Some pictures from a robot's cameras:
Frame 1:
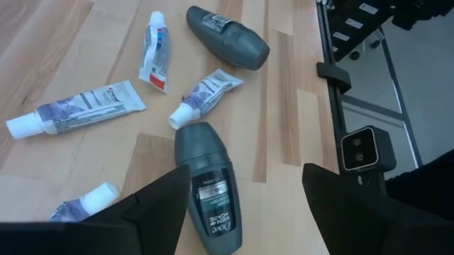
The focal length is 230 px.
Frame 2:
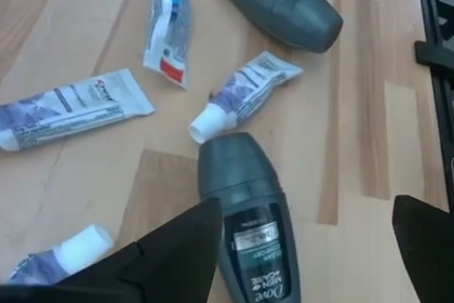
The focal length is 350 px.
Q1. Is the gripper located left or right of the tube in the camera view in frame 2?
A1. right

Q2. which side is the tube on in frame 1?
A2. left

